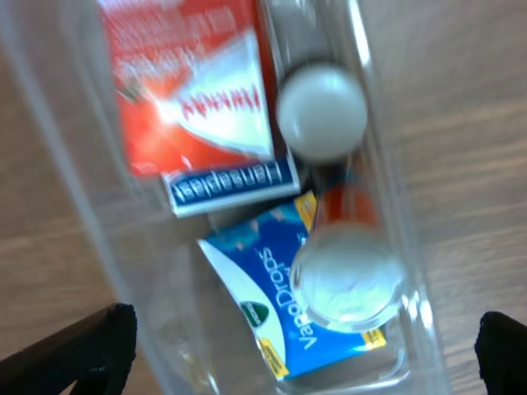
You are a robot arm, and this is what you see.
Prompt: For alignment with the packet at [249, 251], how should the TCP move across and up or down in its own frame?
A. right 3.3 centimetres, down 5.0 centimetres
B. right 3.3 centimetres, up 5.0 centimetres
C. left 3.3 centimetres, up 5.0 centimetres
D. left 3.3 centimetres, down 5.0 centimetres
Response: D.

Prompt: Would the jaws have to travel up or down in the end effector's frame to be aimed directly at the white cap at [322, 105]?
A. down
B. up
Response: B.

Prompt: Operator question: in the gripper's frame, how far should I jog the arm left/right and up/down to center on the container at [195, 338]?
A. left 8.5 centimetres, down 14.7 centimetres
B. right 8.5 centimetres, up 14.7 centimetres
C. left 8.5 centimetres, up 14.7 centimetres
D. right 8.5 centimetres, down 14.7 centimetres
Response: A.

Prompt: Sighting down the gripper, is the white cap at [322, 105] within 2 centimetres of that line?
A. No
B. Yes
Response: A.

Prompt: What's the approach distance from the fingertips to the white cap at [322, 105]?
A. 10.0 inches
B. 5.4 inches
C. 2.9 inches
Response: C.

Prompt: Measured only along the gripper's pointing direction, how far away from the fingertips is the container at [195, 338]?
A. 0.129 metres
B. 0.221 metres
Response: A.

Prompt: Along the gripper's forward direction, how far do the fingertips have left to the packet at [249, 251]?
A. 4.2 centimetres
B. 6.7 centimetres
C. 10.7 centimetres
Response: C.

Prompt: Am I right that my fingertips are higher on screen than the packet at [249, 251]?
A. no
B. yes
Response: A.

